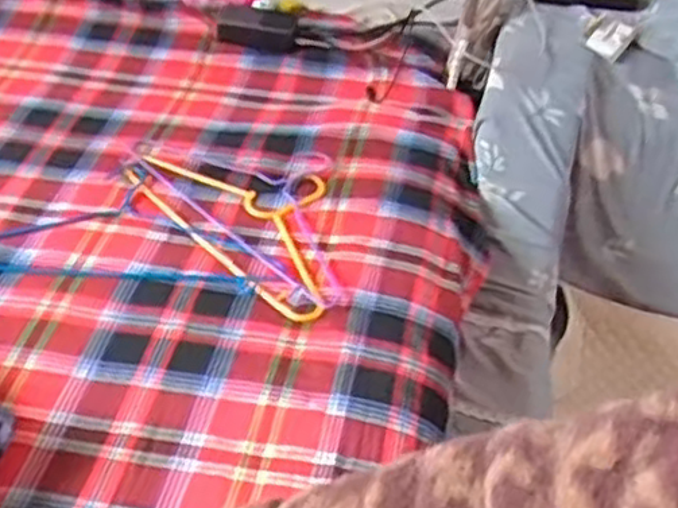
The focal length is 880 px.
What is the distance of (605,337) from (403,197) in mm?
397

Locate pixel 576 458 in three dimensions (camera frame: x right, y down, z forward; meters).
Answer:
(0.081, 0.070, 0.301)

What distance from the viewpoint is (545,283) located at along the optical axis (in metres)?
1.186

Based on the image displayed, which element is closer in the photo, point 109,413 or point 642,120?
point 109,413

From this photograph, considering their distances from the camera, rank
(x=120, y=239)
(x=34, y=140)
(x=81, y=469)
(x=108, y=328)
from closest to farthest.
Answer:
(x=81, y=469)
(x=108, y=328)
(x=120, y=239)
(x=34, y=140)

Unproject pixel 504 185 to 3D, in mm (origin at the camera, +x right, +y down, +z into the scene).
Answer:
(228, -95, 1216)

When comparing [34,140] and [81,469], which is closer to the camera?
[81,469]

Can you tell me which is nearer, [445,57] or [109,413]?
[109,413]

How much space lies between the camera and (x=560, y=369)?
1.277 m

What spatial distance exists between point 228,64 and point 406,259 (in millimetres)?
488

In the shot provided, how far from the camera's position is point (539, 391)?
3.531 feet

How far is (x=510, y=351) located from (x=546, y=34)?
19.89 inches

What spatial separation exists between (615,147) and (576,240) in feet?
0.467

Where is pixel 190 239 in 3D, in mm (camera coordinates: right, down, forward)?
(-186, -19, 1096)

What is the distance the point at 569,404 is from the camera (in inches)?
48.86

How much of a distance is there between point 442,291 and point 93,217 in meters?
0.453

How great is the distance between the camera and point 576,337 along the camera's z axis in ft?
4.262

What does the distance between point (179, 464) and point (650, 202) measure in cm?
77.8

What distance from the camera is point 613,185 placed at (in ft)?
4.102

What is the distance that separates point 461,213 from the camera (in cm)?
117.8

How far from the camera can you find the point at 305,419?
92.4 centimetres

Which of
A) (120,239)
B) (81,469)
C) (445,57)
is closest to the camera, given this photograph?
(81,469)

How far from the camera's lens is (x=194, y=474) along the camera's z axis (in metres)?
0.860
